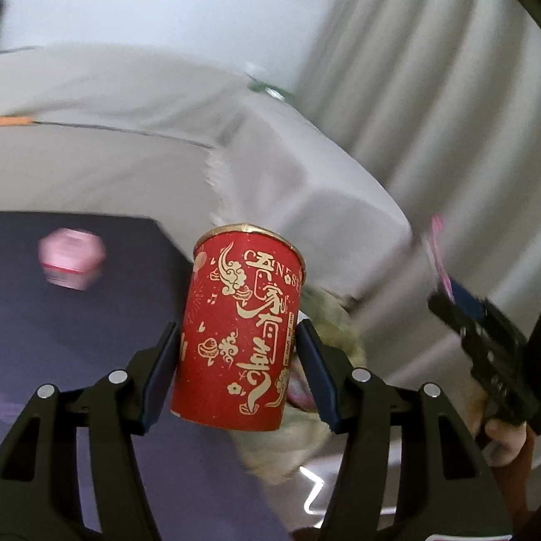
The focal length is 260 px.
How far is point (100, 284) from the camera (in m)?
0.260
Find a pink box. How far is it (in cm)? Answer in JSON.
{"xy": [72, 256], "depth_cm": 22.8}
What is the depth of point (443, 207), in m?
0.367
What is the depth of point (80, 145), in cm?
51.8
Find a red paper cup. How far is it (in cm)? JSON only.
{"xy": [243, 301], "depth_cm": 9.8}
